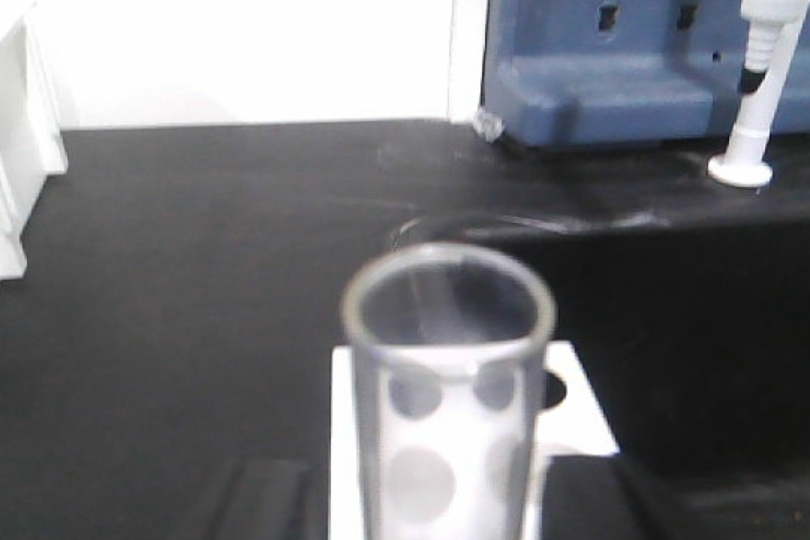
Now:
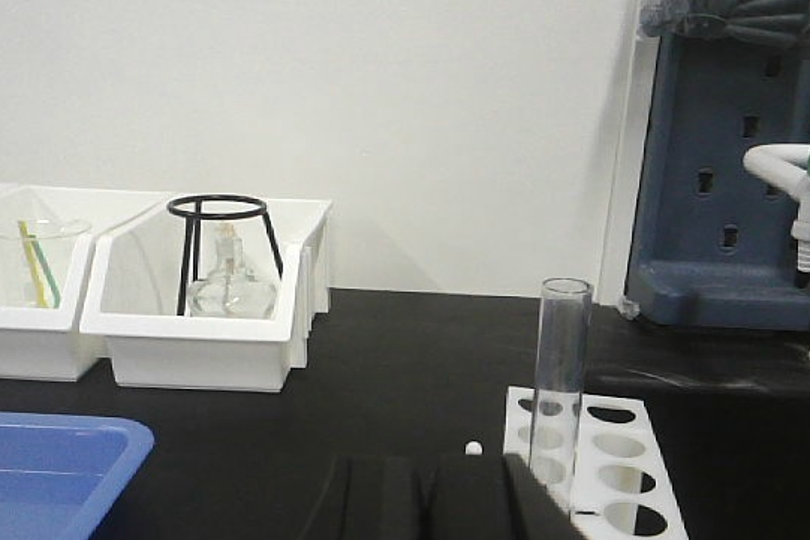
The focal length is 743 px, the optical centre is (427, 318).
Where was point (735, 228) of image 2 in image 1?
[614, 4]
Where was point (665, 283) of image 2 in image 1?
[534, 89]
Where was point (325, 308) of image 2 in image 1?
[60, 166]
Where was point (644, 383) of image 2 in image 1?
[522, 234]
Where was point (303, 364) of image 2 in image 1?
[18, 271]
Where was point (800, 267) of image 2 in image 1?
[748, 61]
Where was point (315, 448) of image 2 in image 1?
[39, 426]
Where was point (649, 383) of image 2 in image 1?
[527, 234]
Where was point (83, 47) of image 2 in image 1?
out of view
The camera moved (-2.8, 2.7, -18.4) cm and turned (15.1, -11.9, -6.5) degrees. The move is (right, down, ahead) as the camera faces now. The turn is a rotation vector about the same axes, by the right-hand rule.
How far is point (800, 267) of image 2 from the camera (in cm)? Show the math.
Same point in image 1: (748, 61)
Lens distortion: small
Without the rotation = (748, 61) rotated by (-15.1, 11.9, 6.5) degrees = (948, 298)
Parallax in x = 948 − 800 = 148 px
Pixels from centre = 948 − 427 = 521 px
Depth = (focal length × move right − pixels from centre × move ahead) / parallax = (743 × (-2.8) − 521 × (-18.4)) / 148 = (-2080.4 − (-9586.4)) / 148 = 7506 / 148 = 50.7 cm
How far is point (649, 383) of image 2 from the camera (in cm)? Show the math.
Same point in image 1: (527, 234)
Lens distortion: small
Without the rotation = (527, 234) rotated by (-15.1, 11.9, 6.5) degrees = (691, 454)
Parallax in y = 454 − 383 = 71 px
Pixels from centre = 454 − 318 = 136 px
Depth = (focal length × move down − pixels from centre × move ahead) / parallax = (743 × 2.7 − 136 × (-18.4)) / 71 = (2006.1 − (-2502.4)) / 71 = 4508.5 / 71 = 63.5 cm
